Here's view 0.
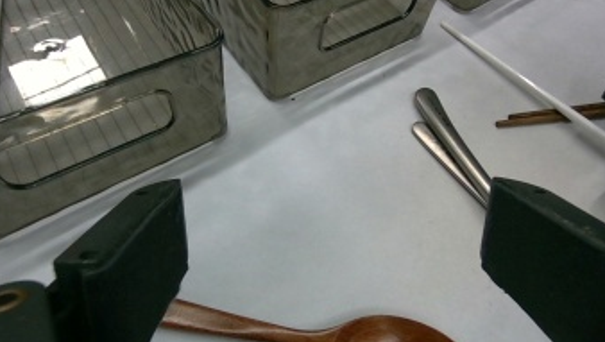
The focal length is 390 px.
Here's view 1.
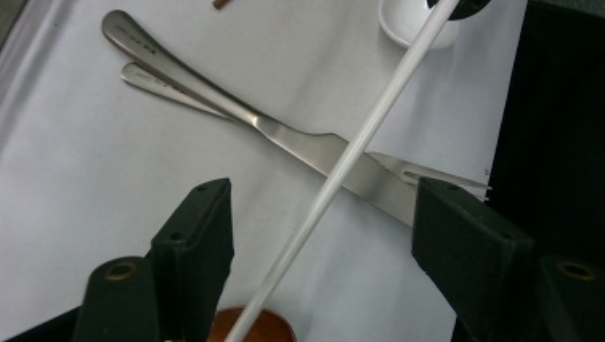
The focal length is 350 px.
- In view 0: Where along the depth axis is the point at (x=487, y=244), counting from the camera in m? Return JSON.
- {"answer_m": 0.095}
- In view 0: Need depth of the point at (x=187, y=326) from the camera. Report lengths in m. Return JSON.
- {"answer_m": 0.188}
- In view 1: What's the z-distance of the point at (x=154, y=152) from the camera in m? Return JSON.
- {"answer_m": 0.178}
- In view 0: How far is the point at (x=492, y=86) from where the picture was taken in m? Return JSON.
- {"answer_m": 0.297}
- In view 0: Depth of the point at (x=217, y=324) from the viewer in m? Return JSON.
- {"answer_m": 0.188}
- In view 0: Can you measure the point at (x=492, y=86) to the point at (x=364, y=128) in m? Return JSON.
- {"answer_m": 0.115}
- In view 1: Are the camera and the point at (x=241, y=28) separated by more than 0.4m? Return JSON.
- {"answer": false}
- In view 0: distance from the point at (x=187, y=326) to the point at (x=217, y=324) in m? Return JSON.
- {"answer_m": 0.015}
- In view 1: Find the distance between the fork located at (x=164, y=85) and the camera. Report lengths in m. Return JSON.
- {"answer_m": 0.181}
